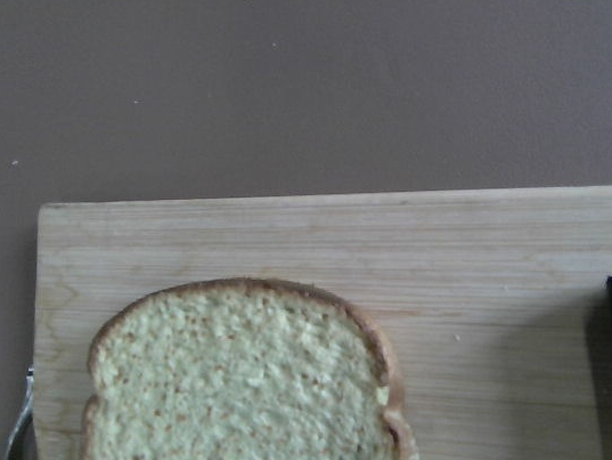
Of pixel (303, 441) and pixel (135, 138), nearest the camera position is pixel (303, 441).
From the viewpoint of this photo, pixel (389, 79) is 185 mm away.
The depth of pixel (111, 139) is 217 mm.
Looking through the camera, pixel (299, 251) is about 171 mm away.
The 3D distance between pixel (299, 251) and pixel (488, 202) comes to 61 mm.
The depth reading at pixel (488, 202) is 156 mm.
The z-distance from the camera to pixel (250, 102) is 200 mm.
